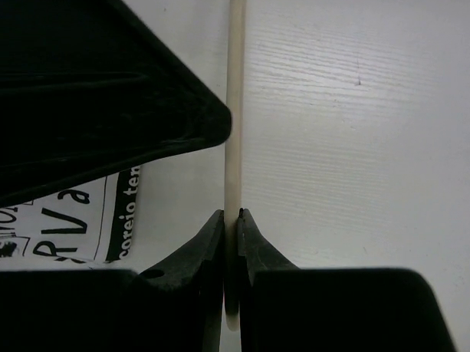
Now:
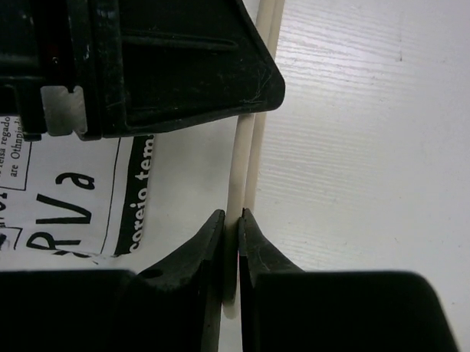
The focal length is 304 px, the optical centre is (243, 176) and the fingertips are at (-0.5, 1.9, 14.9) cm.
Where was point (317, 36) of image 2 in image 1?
[282, 66]
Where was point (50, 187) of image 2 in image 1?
[53, 202]
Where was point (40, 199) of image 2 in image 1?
[44, 212]
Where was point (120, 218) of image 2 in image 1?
[110, 228]
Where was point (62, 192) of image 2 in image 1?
[63, 206]
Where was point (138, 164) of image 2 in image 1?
[126, 181]
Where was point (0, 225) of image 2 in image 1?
[11, 234]
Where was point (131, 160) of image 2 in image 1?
[119, 177]
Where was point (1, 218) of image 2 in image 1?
[12, 228]
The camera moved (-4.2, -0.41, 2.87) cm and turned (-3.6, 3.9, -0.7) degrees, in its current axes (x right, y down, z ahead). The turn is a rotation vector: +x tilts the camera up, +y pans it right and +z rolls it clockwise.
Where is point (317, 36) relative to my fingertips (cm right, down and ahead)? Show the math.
Match in image 1: (282, 66)
Lens distortion: small
With the camera's turn undone = (282, 66) rotated by (3.6, -3.9, 0.7) degrees = (263, 45)
Shift in x = 263 - 317 = -54 px
Pixels from centre = 263 - 243 = 20 px
Depth = (focal length * move right - pixels from centre * move ahead) / shift = (304 * (-4.2) - 20 * 2.87) / (-54) = (-1276.8 - 57.4) / (-54) = -1334.2 / (-54) = 24.7 cm
Right of the camera = (x - centre x) * depth / focal length = (317 - 243) * 24.7 / 304 = 6.0 cm
Down from the camera = (y - centre y) * depth / focal length = (36 - 176) * 24.7 / 304 = -11.4 cm
From the fingertips = (right, down, depth) - fingertips = (6.0, -11.4, 24.7) - (-0.5, 1.9, 14.9) = (6.5, -13.3, 9.8) cm
Between the fingers? no
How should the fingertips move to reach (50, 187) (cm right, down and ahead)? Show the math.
Match in image 1: (53, 202)
Lens distortion: small
With the camera's turn undone = (53, 202) rotated by (3.6, -3.9, 0.7) degrees = (23, 181)
Shift in x = 23 - 50 = -27 px
Pixels from centre = 23 - 243 = -220 px
Depth = (focal length * move right - pixels from centre * move ahead) / shift = (304 * (-4.2) - (-220) * 2.87) / (-27) = (-1276.8 - (-631.4)) / (-27) = -645.4 / (-27) = 23.9 cm
Right of the camera: about -15.3 cm
Down from the camera: about 0.9 cm
From the fingertips = (right, down, depth) - fingertips = (-15.3, 0.9, 23.9) - (-0.5, 1.9, 14.9) = (-14.8, -1.0, 9.0) cm
Between the fingers? no
